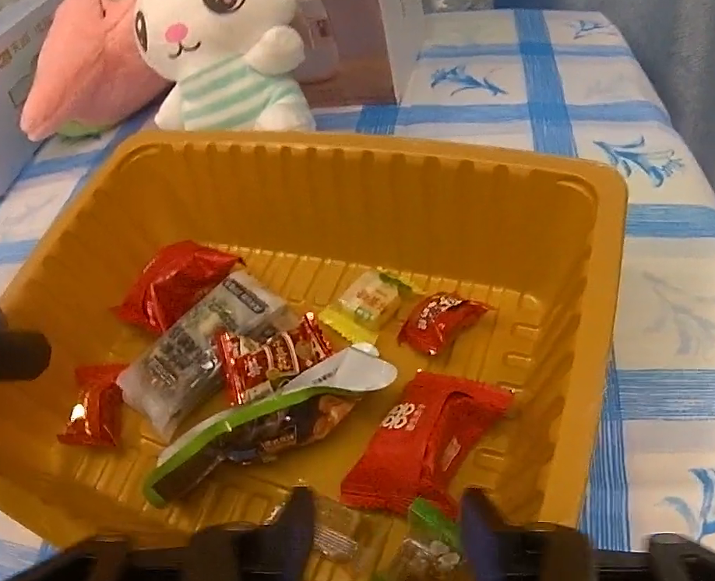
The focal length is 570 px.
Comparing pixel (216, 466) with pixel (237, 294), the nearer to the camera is pixel (216, 466).
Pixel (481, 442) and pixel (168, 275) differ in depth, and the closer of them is pixel (481, 442).
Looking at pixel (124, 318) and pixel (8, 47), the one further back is pixel (8, 47).
